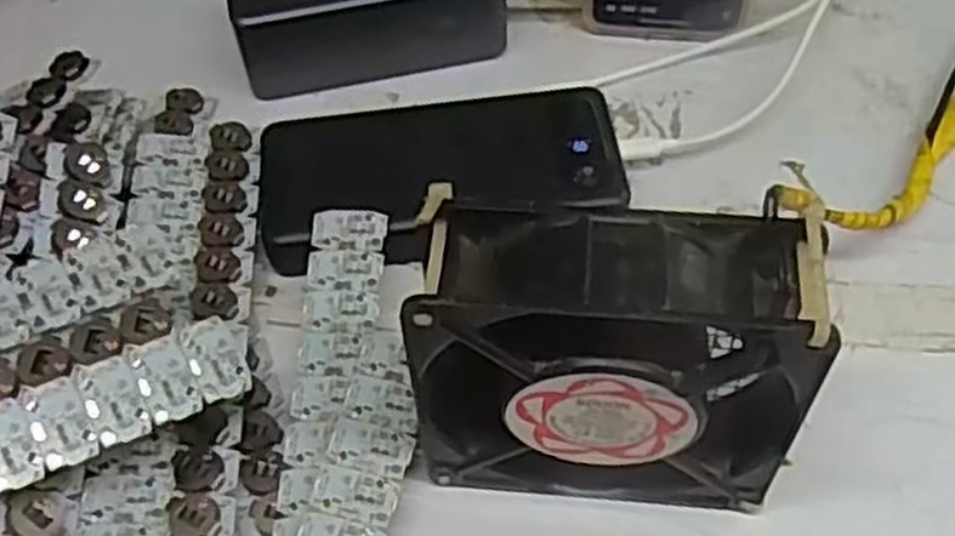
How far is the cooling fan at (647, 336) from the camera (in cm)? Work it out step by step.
Edges: (404, 347), (842, 347)
Physical size ≈ 14.4 cm
Size in the image = 842 − 404 = 438 px
Focal length ≈ 970 px
Depth = focal length × physical size / size in the image = 970 × 14.4 / 438 = 31.9 cm
